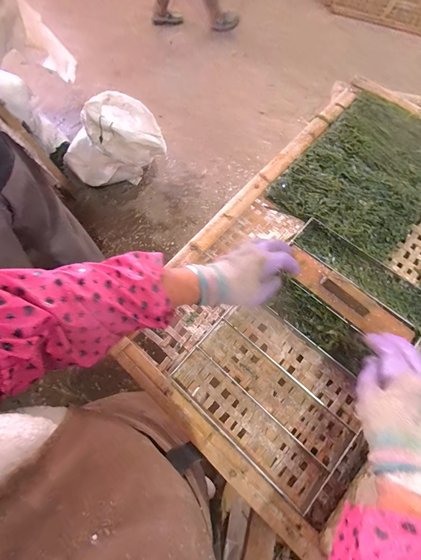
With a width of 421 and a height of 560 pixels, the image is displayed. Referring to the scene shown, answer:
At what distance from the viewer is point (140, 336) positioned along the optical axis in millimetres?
591

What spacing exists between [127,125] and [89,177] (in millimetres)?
313

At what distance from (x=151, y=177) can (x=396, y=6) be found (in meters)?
1.912

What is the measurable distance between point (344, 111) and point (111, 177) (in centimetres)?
115.8

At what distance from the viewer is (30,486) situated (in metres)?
0.153

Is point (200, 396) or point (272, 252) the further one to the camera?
point (200, 396)

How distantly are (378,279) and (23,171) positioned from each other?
797 millimetres

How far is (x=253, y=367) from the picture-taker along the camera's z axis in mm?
406

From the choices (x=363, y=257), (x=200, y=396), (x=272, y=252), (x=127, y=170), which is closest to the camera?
(x=272, y=252)

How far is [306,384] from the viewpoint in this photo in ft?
1.290

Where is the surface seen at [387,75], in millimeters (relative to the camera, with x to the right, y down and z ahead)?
(1226, -1419, 1821)

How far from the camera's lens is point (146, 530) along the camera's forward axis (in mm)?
176

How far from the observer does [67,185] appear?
1.353m

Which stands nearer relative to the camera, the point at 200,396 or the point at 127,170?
the point at 200,396

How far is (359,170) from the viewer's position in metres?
0.499

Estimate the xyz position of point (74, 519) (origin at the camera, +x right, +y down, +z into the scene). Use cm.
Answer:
(-8.2, 14.5, 15.9)

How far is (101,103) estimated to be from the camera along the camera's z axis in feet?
3.347

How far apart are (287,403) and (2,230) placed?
27.94 inches

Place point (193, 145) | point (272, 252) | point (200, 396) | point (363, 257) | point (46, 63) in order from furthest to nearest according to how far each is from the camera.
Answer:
point (193, 145) → point (46, 63) → point (363, 257) → point (200, 396) → point (272, 252)

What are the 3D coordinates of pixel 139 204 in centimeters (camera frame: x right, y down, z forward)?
(-38.7, -41.1, 143.0)

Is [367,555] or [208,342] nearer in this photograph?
[367,555]

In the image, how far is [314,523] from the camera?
1.092 feet

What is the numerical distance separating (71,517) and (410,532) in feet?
0.822
